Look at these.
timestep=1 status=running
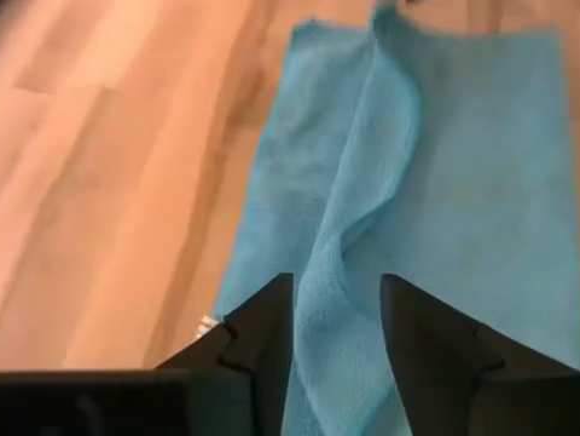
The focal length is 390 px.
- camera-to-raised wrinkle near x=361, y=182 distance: 24.8 cm
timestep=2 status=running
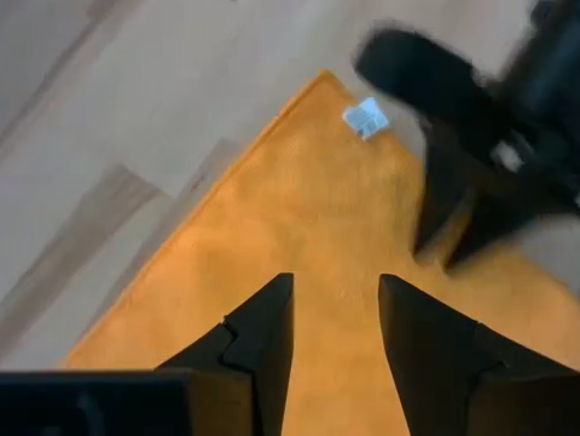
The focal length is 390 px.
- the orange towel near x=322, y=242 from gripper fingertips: 14.0 cm
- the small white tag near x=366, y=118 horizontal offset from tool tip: Right: 3.3 cm
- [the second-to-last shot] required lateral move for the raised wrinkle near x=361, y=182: Right
